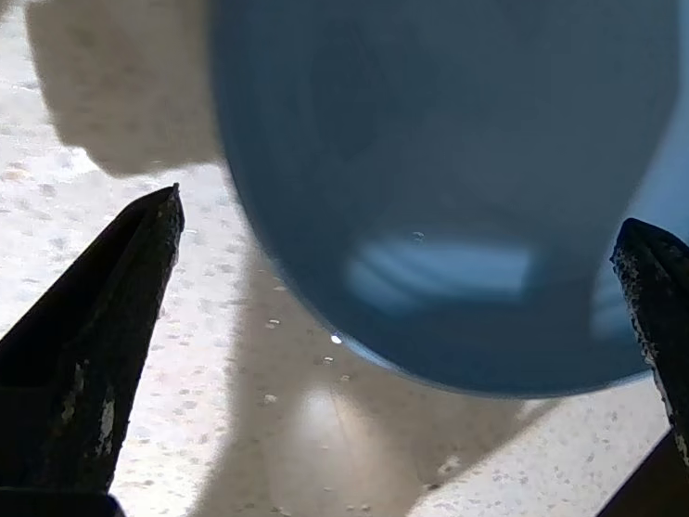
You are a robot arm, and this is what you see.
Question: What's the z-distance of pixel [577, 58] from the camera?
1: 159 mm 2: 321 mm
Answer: 1

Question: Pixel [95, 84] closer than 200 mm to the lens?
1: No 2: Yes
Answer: 2

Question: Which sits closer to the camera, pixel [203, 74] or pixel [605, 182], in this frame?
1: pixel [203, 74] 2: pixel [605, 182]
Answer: 1

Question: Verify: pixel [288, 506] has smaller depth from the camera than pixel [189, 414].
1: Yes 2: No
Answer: 2

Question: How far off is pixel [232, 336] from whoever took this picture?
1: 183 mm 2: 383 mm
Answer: 1

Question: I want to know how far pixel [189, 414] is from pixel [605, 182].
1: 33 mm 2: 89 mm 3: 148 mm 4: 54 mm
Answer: 3

